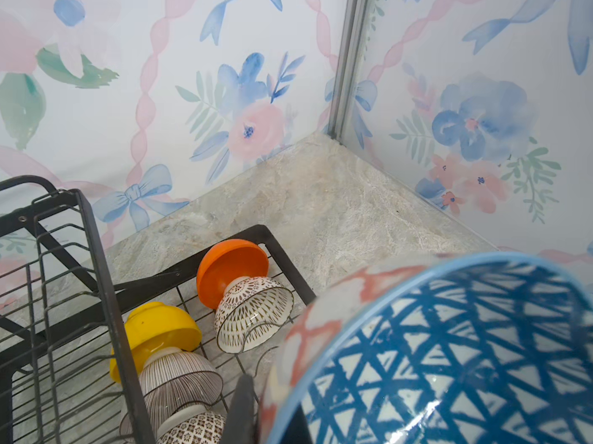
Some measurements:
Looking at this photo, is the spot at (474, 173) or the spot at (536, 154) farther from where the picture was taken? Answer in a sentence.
As for the spot at (474, 173) and the spot at (536, 154), the farther away is the spot at (474, 173).
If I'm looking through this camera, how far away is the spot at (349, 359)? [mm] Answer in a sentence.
The camera's distance to the spot at (349, 359) comes out to 123 millimeters.
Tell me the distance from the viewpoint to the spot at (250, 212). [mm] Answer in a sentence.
Seen from the camera, the spot at (250, 212) lies at a depth of 564 millimeters.
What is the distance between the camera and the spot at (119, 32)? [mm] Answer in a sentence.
In this image, the depth of the spot at (119, 32) is roughly 343 millimeters.
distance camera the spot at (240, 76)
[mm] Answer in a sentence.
The spot at (240, 76) appears at a camera distance of 501 millimeters.
